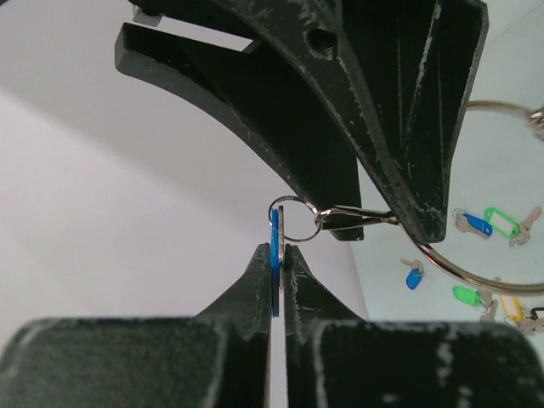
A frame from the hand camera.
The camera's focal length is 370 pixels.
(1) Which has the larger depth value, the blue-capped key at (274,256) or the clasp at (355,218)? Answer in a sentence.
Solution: The clasp is farther.
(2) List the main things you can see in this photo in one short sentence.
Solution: There are black gripper fingers, a black angular device, a metal ring with a clasp, and several keys with coloured tags on a pale surface.
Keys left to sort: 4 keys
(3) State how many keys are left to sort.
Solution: 4 keys
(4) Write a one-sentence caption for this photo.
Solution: A gripper holds a blue item by a small metal ring while keys with colourful tags lie scattered nearby.
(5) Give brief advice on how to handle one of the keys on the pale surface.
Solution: Grasp it gently by its coloured tag.
